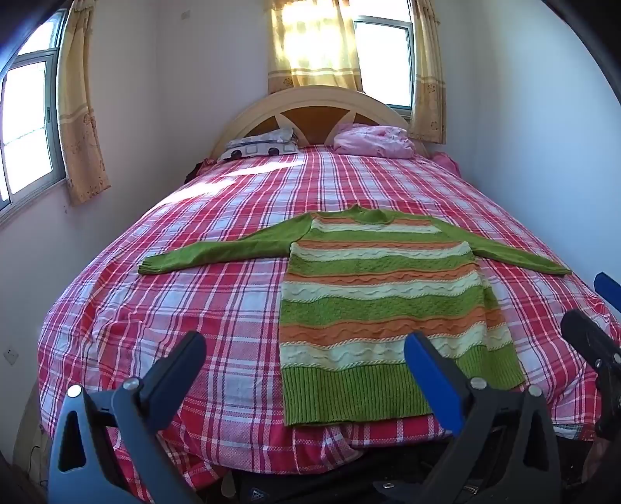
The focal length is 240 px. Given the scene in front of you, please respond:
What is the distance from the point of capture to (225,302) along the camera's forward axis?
381 millimetres

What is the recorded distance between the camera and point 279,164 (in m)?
1.240

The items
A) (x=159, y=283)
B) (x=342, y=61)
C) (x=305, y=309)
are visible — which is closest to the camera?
(x=305, y=309)

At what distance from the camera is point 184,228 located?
64.3 centimetres

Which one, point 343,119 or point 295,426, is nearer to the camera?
point 295,426

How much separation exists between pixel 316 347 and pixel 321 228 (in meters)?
0.334

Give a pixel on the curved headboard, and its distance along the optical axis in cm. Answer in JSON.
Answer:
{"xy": [311, 105], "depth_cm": 159.0}

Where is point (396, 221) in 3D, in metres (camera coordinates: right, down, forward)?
(0.250, -0.116, 0.591)

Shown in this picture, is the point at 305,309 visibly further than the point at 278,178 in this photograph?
No

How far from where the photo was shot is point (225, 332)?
13.02 inches

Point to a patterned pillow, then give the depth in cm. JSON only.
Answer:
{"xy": [264, 147], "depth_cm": 153.2}

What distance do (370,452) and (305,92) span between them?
207.1cm

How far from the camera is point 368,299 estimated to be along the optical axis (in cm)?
35.8

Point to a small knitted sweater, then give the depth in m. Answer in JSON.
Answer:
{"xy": [384, 299], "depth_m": 0.351}

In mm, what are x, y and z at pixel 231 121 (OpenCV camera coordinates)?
(-611, -1238, 1720)

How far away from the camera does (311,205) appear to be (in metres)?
0.696

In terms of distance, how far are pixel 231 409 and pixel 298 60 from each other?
84.20 inches

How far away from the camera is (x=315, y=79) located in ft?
4.890

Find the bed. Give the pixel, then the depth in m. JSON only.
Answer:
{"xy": [217, 279], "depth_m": 0.435}

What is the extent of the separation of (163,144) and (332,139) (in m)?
1.528

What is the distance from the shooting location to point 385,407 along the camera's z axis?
22.6 cm
